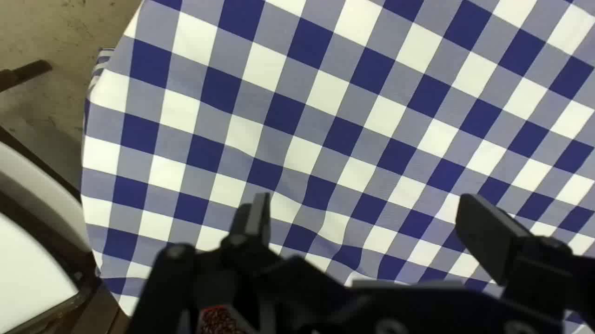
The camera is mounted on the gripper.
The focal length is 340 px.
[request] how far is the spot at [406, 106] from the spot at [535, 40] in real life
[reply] 0.162 m
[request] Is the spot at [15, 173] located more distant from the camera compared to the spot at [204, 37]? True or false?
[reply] true
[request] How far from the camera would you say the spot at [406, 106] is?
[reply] 0.423 m
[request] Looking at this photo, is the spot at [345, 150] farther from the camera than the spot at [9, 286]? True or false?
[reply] false
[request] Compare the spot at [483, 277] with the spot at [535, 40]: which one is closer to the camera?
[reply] the spot at [535, 40]
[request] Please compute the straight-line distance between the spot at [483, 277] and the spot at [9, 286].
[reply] 0.961 m
